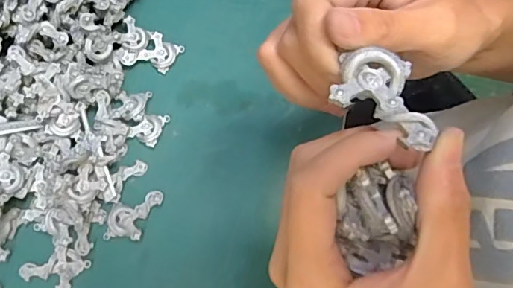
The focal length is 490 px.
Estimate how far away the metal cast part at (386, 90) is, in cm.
17.5
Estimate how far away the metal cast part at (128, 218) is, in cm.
37.0
